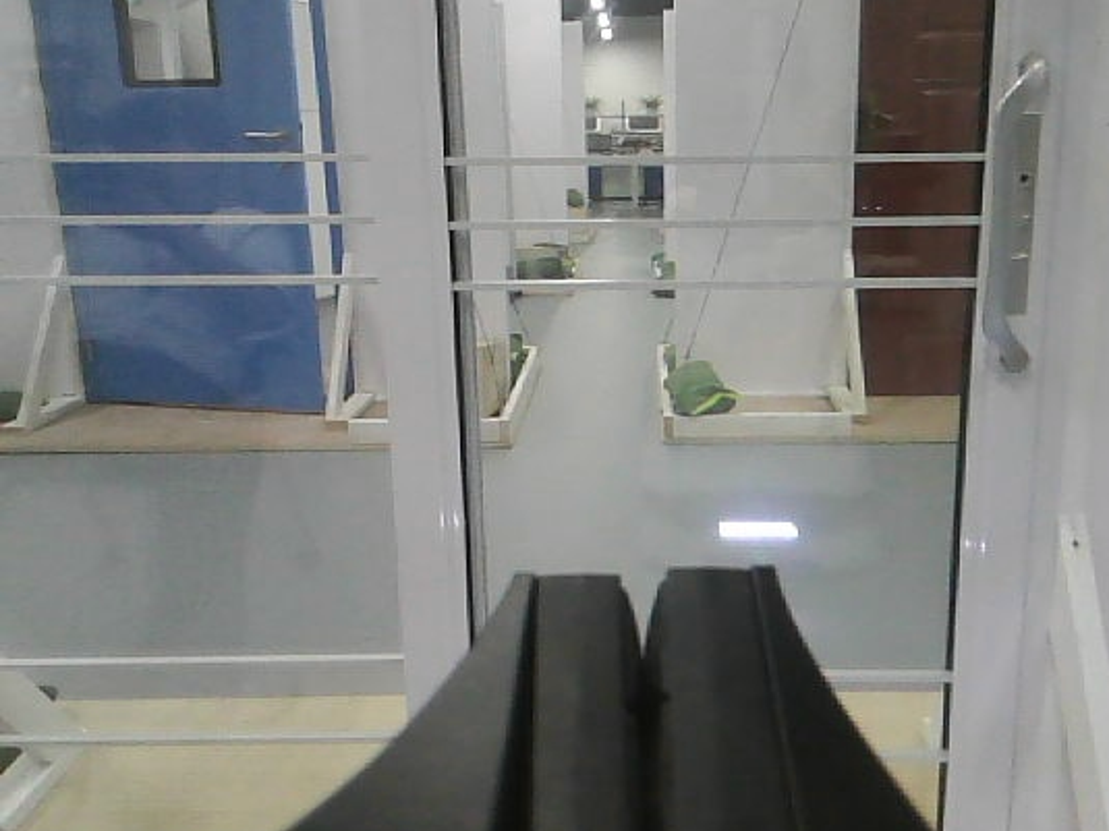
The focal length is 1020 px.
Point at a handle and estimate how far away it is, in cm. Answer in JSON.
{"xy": [1016, 152], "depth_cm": 110.2}
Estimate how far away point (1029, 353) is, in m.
1.14
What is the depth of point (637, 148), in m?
1.11
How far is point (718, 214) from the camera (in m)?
1.11
